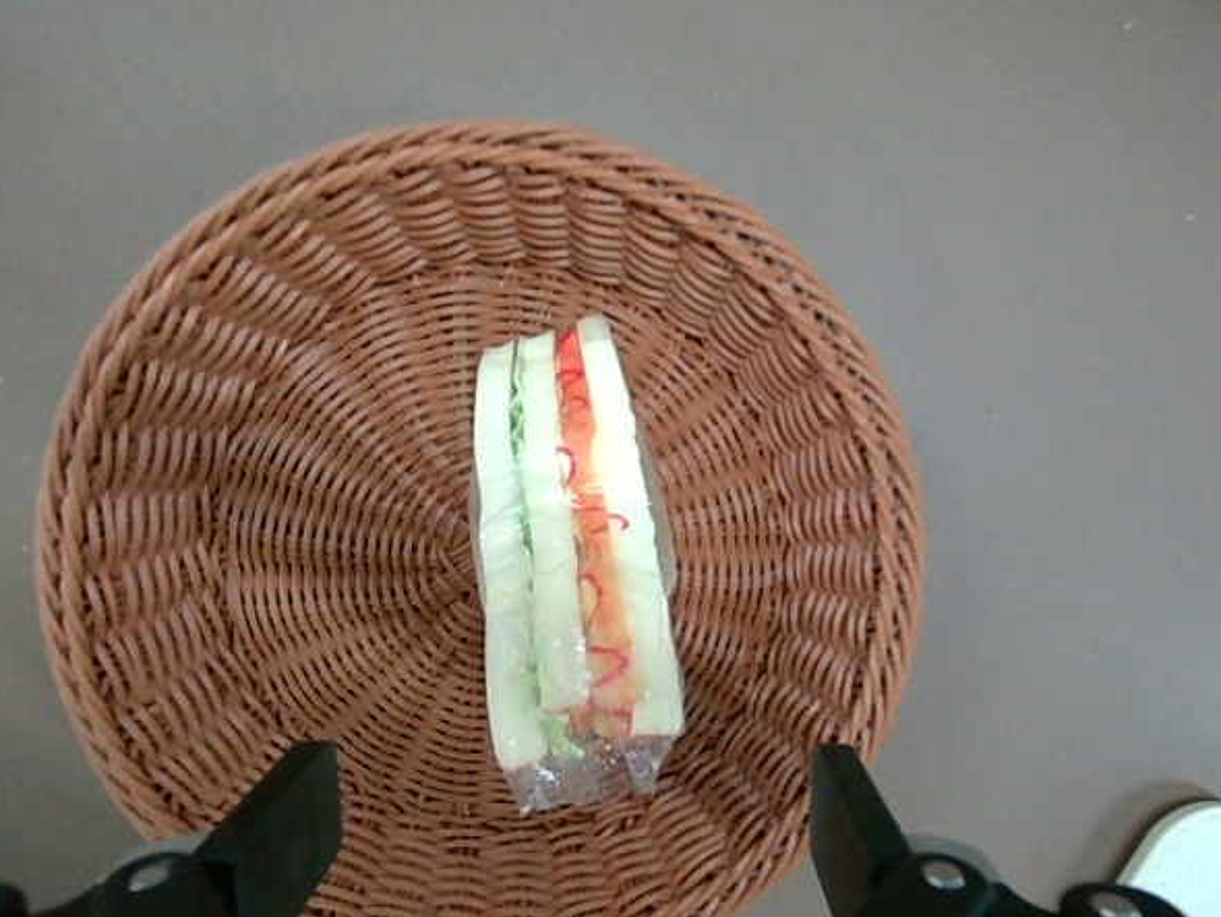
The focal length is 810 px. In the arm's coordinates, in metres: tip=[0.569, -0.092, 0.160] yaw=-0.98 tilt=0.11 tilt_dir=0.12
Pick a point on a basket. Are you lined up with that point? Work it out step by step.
Basket: at (203, 406)
Where the gripper would land: (584, 707)
Offset right in the picture ≈ -0.135 m
Offset up in the picture ≈ 0.079 m
Picture right, in the arm's axes = (cos(yaw), sin(yaw)) = (cos(-0.98), sin(-0.98)) = (0.557, -0.830)
Picture up, in the arm's axes = (-sin(yaw), cos(yaw)) = (0.830, 0.557)
Move = offset right * picture right + offset up * picture up = -0.135 * (0.557, -0.830) + 0.079 * (0.830, 0.557) = (-0.010, 0.156) m
New position = tip + move = (0.569, -0.092) + (-0.010, 0.156) = (0.559, 0.064) m
Distance to move = sqrt((-0.010)^2 + 0.156^2) = 0.156 m
Lined up (within 0.02 m)? 0.156 >= 0.02, so no
